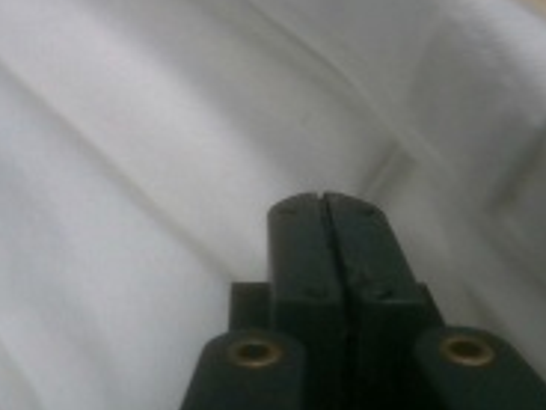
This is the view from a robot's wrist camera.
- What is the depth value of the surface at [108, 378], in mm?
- The depth is 181 millimeters.
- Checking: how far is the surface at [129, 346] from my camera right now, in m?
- It's 0.185 meters away.
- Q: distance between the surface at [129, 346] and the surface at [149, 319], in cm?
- It comes to 0.9 centimeters.
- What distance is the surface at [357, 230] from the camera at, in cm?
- Somewhere near 9.0 centimeters.
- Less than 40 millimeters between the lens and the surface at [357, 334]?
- Nope.
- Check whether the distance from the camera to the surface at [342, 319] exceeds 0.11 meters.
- Nope.
